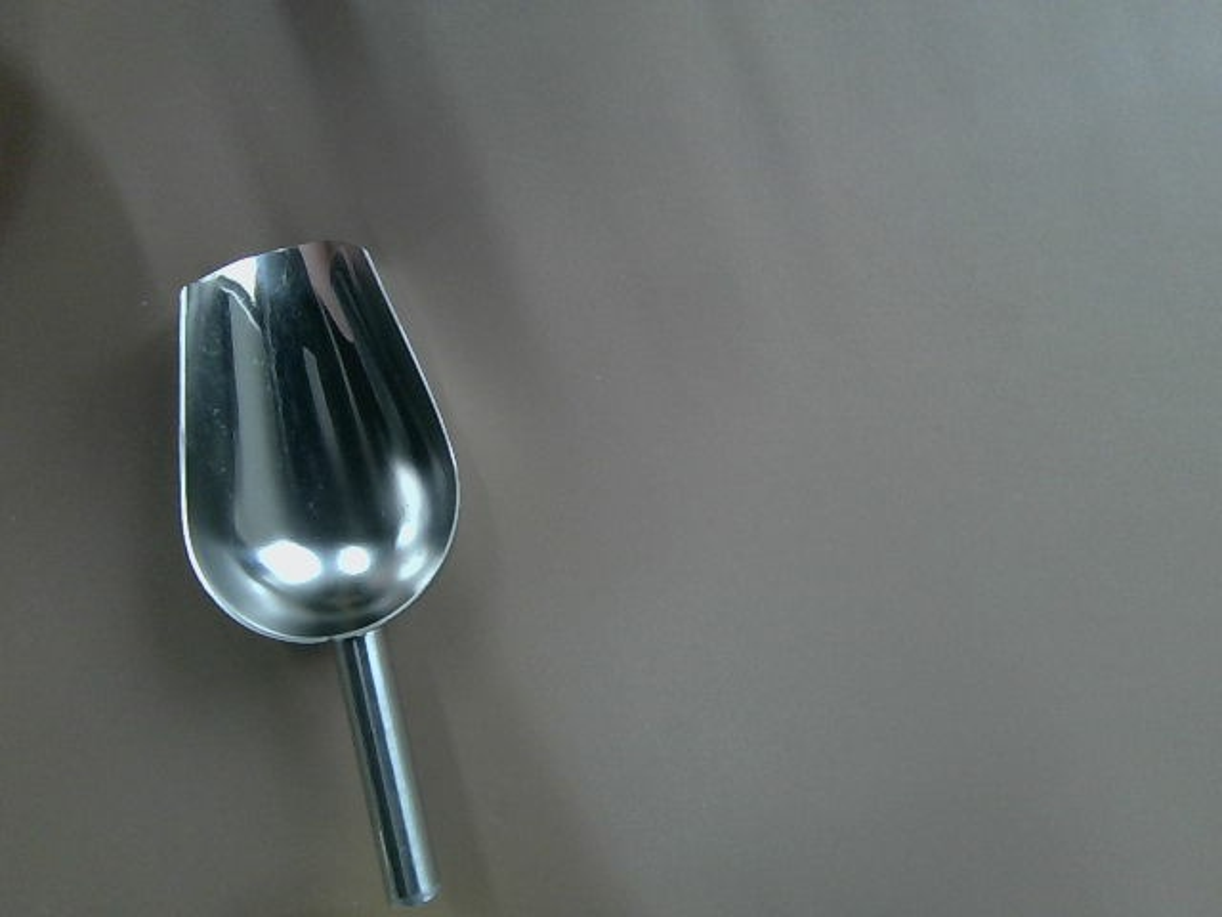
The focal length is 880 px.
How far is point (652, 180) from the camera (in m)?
0.34
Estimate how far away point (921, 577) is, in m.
0.36
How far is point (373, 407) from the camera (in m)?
0.33
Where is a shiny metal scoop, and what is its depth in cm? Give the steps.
Location: (316, 457)
Edge pixels: (197, 573), (434, 573)
Span in pixels = 434 - 197 = 237 px
Real span ≈ 8.2 cm
Distance = focal length * real span / span in pixels = 880 * 8.2 / 237 = 30.4 cm
